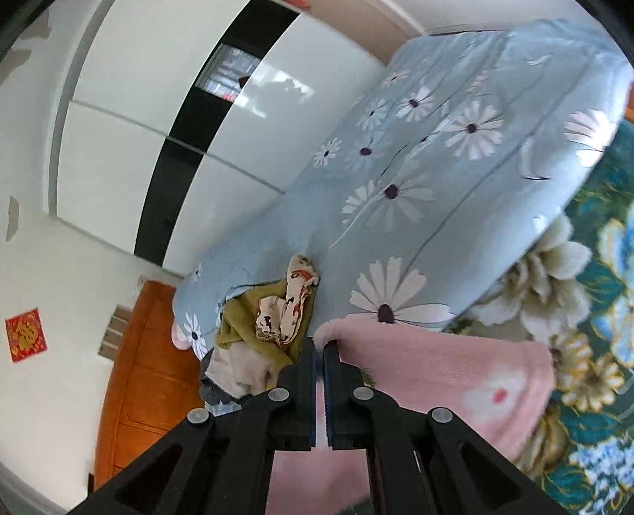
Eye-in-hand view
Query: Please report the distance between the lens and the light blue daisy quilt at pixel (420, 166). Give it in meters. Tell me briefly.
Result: The light blue daisy quilt at pixel (420, 166) lies at roughly 0.457 meters from the camera.
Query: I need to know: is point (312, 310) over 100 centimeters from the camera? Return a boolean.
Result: false
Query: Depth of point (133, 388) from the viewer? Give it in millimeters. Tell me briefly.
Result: In camera coordinates, point (133, 388) has a depth of 1008 millimeters.
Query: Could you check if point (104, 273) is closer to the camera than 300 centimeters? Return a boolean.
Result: true
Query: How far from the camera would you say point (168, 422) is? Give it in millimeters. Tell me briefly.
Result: Along the camera's viewing axis, point (168, 422) is 1000 millimeters out.
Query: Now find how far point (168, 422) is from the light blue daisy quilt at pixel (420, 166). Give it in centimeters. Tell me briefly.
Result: Straight-line distance, the light blue daisy quilt at pixel (420, 166) to point (168, 422): 157.2 centimeters.
